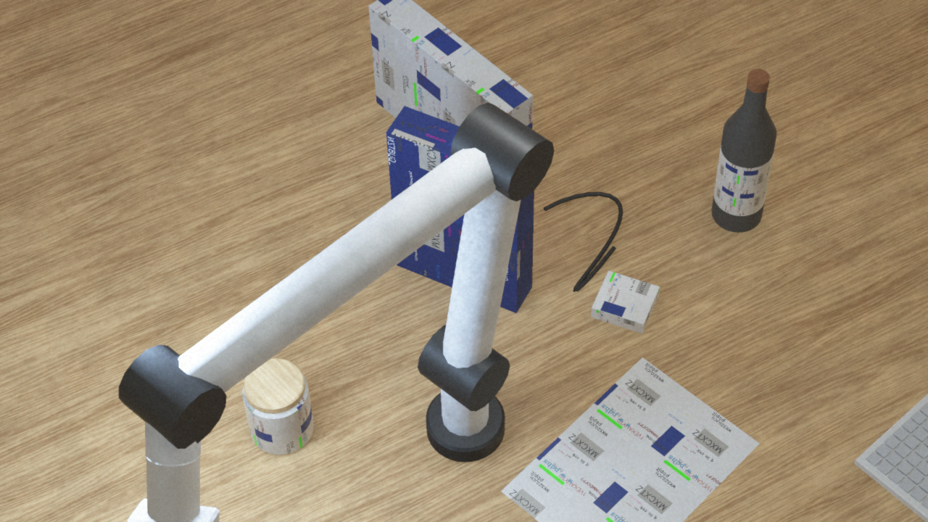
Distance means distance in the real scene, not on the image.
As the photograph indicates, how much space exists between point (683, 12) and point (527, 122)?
49.3 cm

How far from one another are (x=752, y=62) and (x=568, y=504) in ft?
2.85

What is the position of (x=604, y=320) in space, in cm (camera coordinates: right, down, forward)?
(20.2, 8.6, 265.9)

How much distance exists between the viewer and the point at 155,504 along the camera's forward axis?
2108mm

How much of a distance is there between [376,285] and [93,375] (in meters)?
0.43

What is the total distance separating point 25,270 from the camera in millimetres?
2735

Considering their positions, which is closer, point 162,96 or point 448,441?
point 448,441

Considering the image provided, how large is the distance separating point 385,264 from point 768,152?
0.75m

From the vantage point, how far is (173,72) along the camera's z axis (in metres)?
2.97

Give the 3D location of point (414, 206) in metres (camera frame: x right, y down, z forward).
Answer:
(-0.057, -0.063, 2.118)

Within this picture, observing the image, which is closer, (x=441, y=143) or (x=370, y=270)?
(x=370, y=270)

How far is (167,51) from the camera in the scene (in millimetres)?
2998

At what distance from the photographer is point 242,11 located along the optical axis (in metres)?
3.05

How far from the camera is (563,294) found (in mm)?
2692

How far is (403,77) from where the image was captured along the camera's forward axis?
2797 millimetres

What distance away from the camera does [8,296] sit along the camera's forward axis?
2.71 meters

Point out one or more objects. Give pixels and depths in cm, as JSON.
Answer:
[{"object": "box", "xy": [625, 301], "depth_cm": 265.1}]

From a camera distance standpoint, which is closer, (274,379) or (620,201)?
(274,379)
